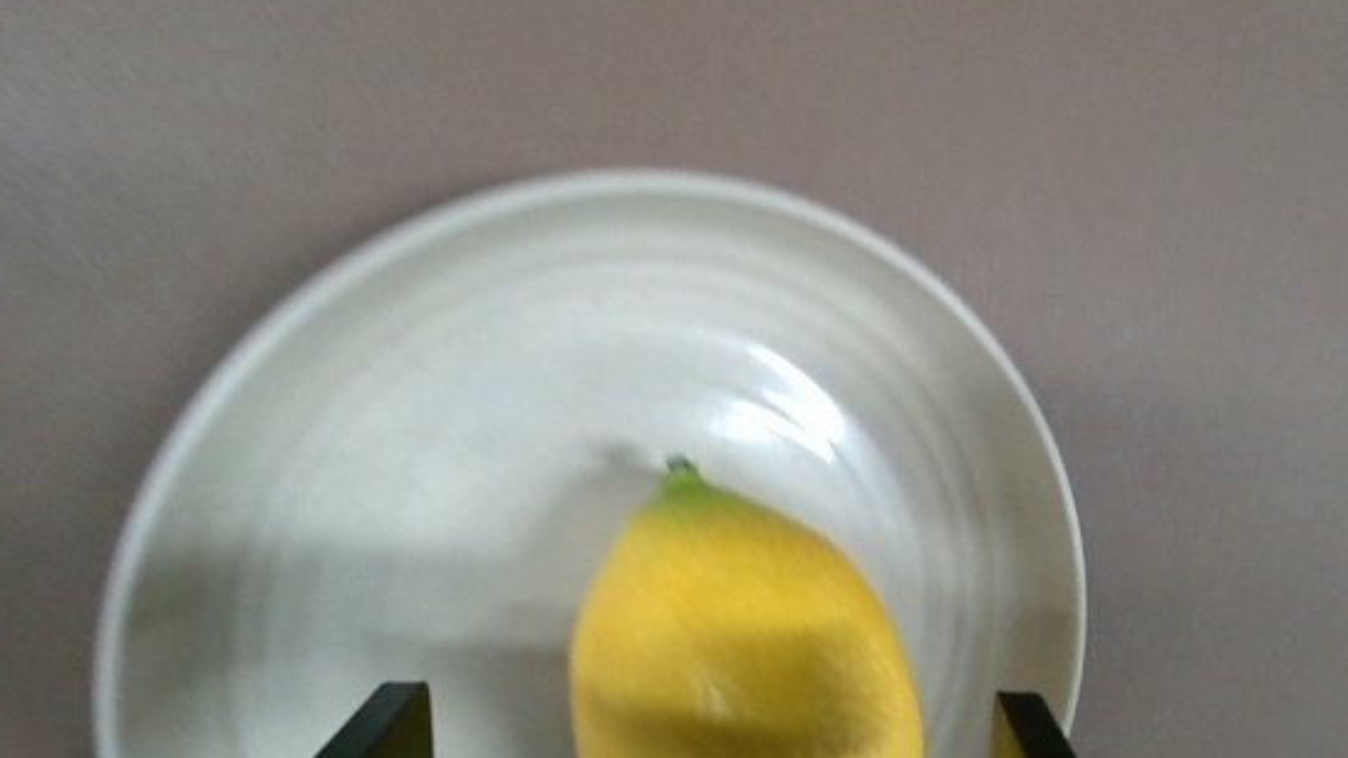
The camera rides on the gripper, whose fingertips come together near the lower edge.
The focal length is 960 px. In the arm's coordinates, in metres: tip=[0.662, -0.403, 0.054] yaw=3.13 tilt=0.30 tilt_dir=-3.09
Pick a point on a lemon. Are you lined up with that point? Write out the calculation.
Lemon: pixel (747, 724)
Going straight down, the gripper lands at: (713, 737)
Gap right in the image ~ 0.004 m
Gap up in the image ~ 0.005 m
Image right, in the arm's axes = (cos(yaw), sin(yaw)) = (cos(3.13), sin(3.13)) = (-1.000, 0.012)
Image up, in the arm's axes = (-sin(yaw), cos(yaw)) = (-0.012, -1.000)
Move = gap right * image right + gap up * image up = 0.004 * (-1.000, 0.012) + 0.005 * (-0.012, -1.000) = (-0.004, -0.005) m
New position = tip + move = (0.662, -0.403) + (-0.004, -0.005) = (0.658, -0.408) m
Distance to move = sqrt((-0.004)**2 + (-0.005)**2) = 0.006 m
Lined up (within 0.02 m)? 0.006 < 0.02, so yes
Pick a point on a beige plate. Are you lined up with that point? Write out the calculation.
Beige plate: pixel (345, 461)
Going straight down, the gripper lands at: (713, 737)
Gap right in the image ~ -0.062 m
Gap up in the image ~ 0.045 m
Image right, in the arm's axes = (cos(yaw), sin(yaw)) = (cos(3.13), sin(3.13)) = (-1.000, 0.012)
Image up, in the arm's axes = (-sin(yaw), cos(yaw)) = (-0.012, -1.000)
Move = gap right * image right + gap up * image up = -0.062 * (-1.000, 0.012) + 0.045 * (-0.012, -1.000) = (0.061, -0.046) m
New position = tip + move = (0.662, -0.403) + (0.061, -0.046) = (0.723, -0.449) m
Distance to move = sqrt(0.061**2 + (-0.046)**2) = 0.076 m
Lined up (within 0.02 m)? 0.076 >= 0.02, so no
